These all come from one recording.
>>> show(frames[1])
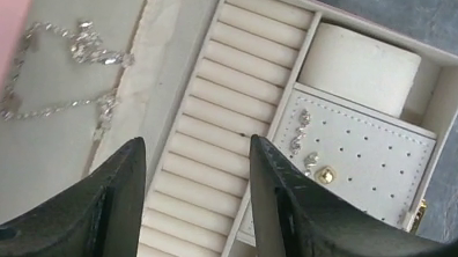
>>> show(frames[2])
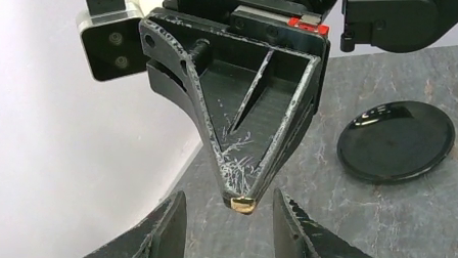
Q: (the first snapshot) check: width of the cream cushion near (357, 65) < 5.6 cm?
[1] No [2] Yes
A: [2] Yes
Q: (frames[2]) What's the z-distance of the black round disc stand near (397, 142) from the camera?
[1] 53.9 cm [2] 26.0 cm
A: [1] 53.9 cm
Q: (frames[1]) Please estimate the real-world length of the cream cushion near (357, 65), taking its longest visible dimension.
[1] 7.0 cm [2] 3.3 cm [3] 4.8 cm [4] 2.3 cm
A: [1] 7.0 cm
